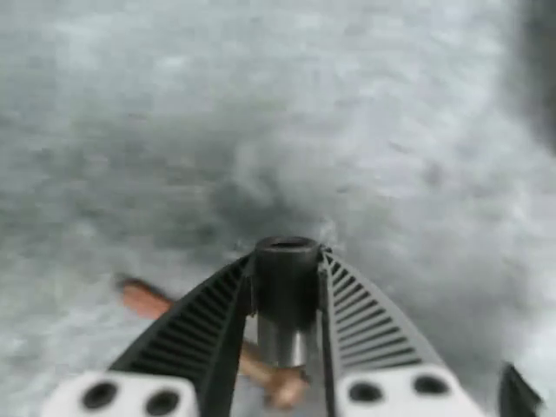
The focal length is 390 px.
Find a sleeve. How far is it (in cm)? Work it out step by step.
Pixel: (287, 276)
Endpoints: (287, 237), (287, 367)
Size in the image = 367 - 237 = 130 px
True size ≈ 3.8 cm
Distance = focal length × true size / size in the image = 390 × 3.8 / 130 = 11.4 cm
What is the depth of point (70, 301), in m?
0.136
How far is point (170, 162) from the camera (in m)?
0.137
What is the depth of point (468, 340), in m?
0.151
